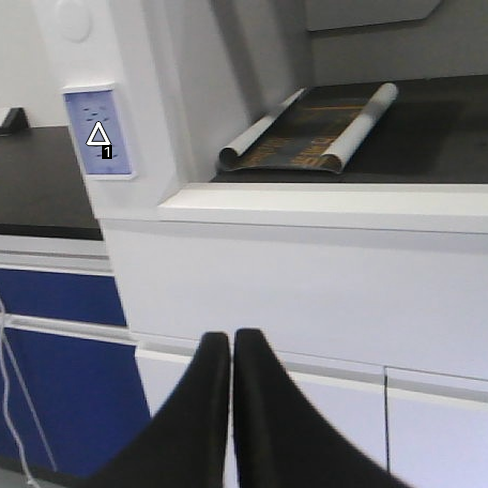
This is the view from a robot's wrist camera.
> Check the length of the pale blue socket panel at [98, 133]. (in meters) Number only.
0.095
